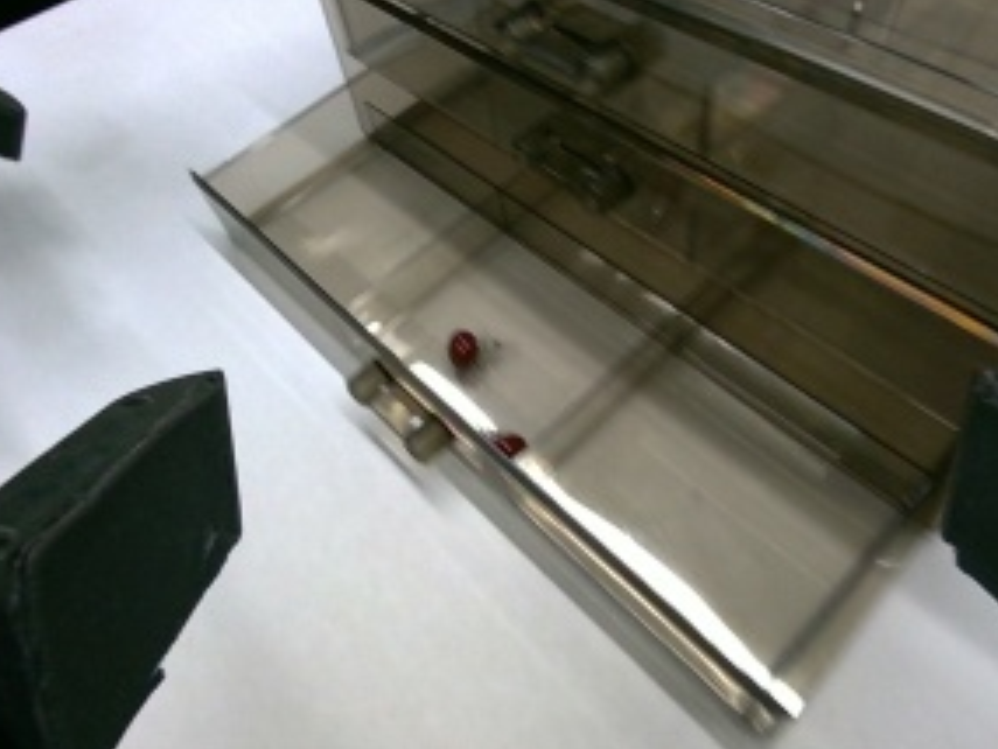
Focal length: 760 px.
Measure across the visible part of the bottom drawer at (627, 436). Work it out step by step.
Physical size ≈ 22.4 cm
Endpoints: (261, 142), (851, 615)
Size in the image = sqrt((851 - 261)^2 + (615 - 142)^2) = 756 px
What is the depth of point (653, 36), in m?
0.152
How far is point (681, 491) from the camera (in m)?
0.195
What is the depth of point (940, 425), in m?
0.158
